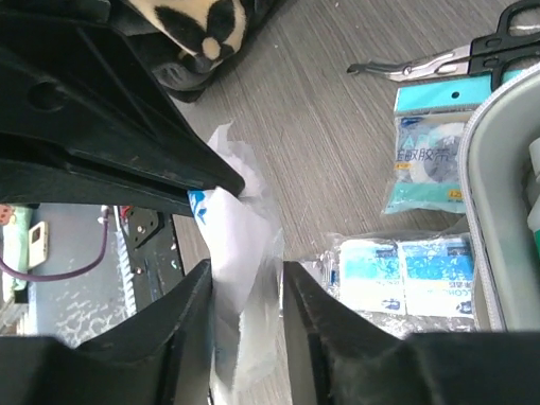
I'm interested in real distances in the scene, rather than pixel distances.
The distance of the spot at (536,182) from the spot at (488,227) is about 6.1 cm.
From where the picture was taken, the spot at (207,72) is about 43.9 cm away.
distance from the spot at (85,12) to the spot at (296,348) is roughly 12.1 cm
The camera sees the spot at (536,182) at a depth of 21.9 cm.
